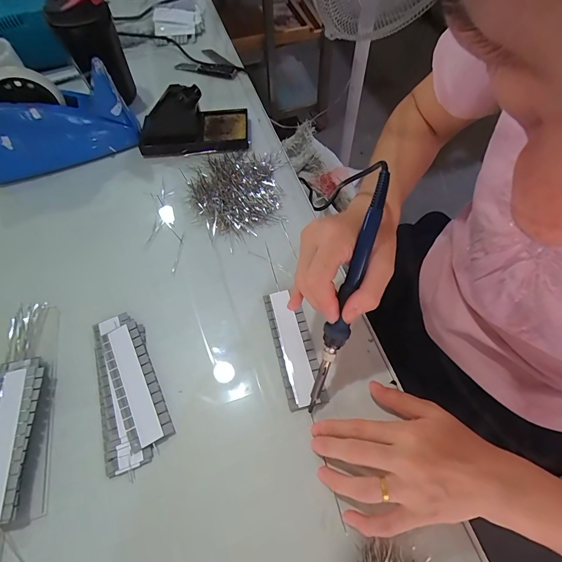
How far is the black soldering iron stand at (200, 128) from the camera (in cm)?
49.8
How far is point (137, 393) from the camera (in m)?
0.338
